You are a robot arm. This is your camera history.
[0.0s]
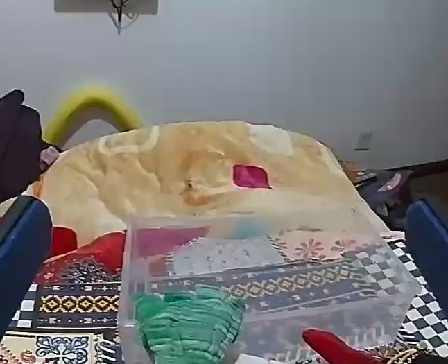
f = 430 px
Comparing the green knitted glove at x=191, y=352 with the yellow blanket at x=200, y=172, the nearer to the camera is the green knitted glove.
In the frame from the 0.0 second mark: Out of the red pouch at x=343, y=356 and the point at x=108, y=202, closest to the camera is the red pouch at x=343, y=356.
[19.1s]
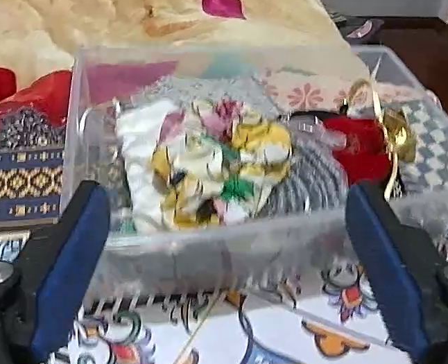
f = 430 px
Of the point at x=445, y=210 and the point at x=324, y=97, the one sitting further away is the point at x=324, y=97.
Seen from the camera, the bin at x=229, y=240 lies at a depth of 0.202 m.
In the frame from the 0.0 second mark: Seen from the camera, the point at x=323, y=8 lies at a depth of 1.719 m.
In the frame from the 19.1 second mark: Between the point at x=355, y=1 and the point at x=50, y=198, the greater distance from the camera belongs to the point at x=355, y=1.
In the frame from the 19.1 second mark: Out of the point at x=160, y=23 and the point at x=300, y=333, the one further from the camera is the point at x=160, y=23.
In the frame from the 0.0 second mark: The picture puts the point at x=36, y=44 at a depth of 1.496 m.
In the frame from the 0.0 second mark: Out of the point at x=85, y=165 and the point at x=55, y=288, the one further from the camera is the point at x=85, y=165.
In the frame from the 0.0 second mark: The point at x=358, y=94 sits 1.946 m from the camera.
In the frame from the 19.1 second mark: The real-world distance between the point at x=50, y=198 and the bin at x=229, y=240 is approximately 0.148 m.
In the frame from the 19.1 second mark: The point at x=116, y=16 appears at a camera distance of 0.702 m.
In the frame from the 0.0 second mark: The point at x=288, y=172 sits 1.004 m from the camera.
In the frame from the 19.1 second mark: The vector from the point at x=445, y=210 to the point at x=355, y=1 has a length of 1.962 m.
